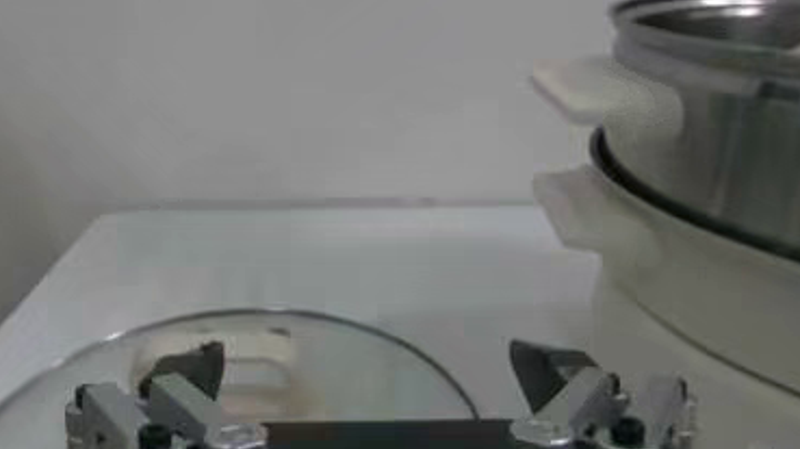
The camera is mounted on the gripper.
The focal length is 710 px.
How far away from the viewer does the white handle at column 597, row 226 sit?
Answer:
317 millimeters.
The white handle at column 597, row 226 less wide than 20 millimeters? Reply YES or NO.
Answer:
NO.
